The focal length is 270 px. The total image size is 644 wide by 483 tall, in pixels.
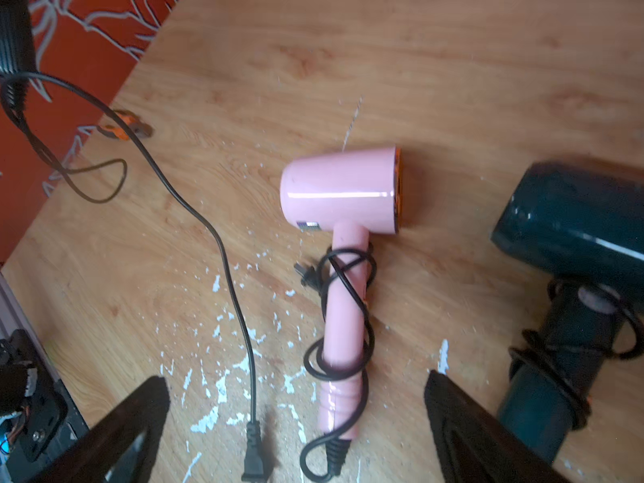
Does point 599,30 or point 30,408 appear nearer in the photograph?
point 599,30

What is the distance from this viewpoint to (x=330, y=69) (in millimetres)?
384

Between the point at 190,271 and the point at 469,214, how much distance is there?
332 millimetres

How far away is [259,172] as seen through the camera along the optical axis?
1.199ft

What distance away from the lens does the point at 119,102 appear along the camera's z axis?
532mm

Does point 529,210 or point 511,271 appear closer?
point 529,210

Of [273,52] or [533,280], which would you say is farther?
[273,52]

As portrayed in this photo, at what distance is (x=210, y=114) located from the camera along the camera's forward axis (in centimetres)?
43.2

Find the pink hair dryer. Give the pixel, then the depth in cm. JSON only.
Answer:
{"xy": [338, 192], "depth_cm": 24.5}

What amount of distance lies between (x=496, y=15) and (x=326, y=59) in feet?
0.68

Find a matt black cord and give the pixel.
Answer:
[226, 269]

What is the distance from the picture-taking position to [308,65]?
1.308ft

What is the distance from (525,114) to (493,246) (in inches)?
5.27

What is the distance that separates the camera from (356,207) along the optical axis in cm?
24.4

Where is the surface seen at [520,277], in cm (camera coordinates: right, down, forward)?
(16.8, 2.8, 24.9)

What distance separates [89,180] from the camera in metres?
0.48

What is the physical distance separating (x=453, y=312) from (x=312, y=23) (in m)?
0.44

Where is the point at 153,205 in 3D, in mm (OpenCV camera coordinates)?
(-271, -54, 408)

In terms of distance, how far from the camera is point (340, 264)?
243 millimetres
